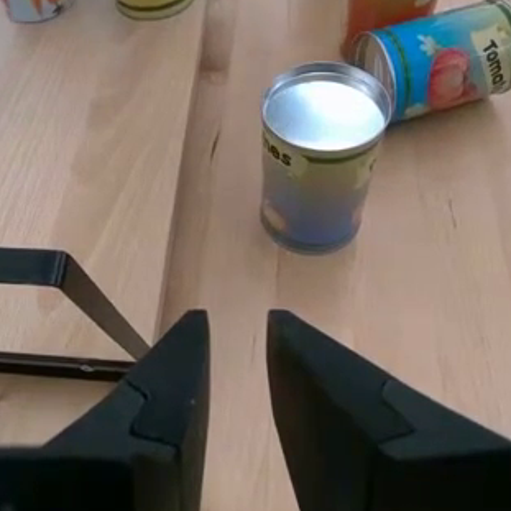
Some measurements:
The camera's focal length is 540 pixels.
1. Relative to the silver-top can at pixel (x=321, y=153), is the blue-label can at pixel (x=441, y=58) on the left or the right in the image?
right
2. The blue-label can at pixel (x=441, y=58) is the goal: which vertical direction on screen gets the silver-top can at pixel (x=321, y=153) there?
up
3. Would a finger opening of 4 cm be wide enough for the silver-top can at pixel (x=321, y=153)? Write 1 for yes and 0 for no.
0
